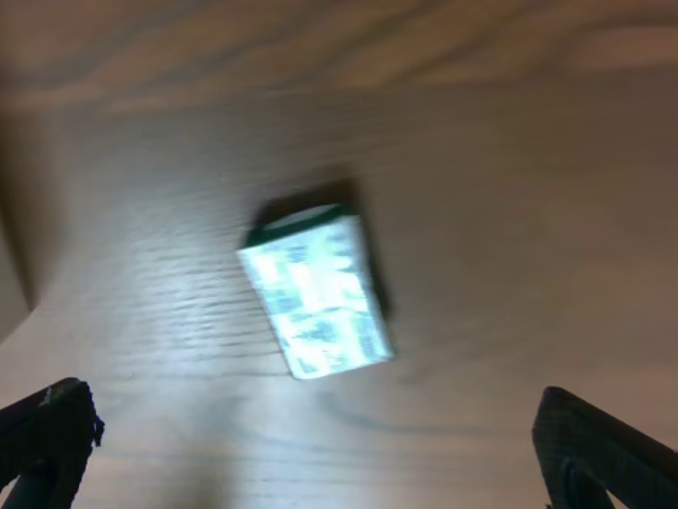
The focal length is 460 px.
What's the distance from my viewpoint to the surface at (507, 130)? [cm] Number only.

23.0

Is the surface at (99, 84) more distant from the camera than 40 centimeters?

no

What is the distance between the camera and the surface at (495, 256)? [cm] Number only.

25.8

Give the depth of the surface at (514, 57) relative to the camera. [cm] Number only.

21.6

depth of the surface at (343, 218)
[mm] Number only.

217

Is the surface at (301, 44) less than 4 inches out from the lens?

no

